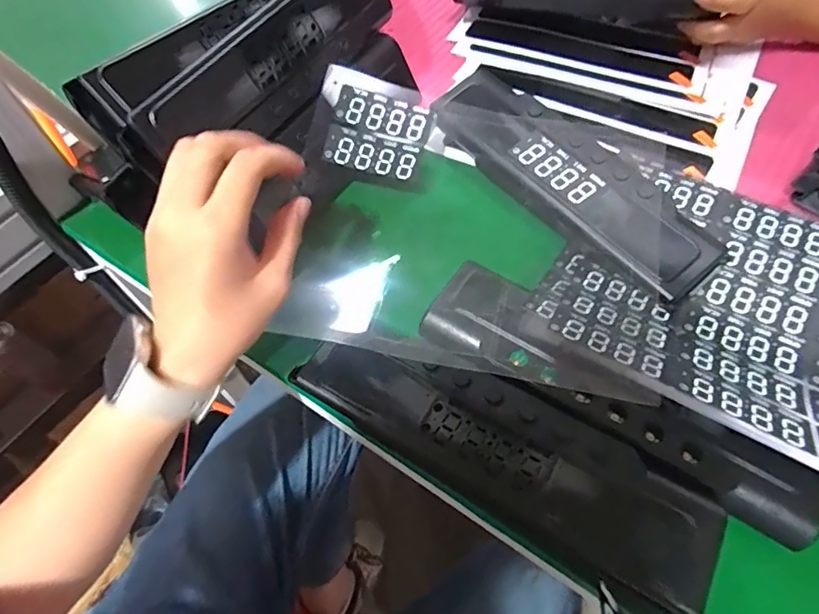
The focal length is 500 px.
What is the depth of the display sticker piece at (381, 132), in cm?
40.2
